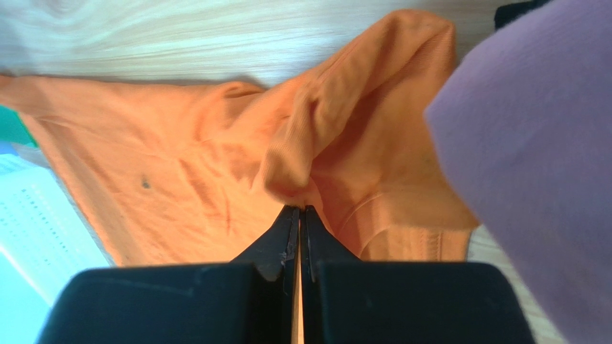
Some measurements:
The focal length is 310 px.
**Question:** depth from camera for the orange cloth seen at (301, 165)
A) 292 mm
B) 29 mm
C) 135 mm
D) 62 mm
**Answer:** C

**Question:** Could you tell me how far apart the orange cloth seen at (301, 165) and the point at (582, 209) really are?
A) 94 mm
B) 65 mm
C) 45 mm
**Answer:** A

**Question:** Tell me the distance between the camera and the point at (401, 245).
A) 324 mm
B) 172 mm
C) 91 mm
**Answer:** B

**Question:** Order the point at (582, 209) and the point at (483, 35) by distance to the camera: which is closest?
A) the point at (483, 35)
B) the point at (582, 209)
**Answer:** B

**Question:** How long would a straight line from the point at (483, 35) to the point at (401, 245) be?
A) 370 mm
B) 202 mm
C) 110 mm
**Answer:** C

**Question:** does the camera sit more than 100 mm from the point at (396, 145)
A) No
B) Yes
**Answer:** B

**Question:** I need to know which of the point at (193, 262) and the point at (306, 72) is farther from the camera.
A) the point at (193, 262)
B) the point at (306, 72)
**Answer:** A

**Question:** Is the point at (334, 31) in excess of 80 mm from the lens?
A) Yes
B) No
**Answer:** A

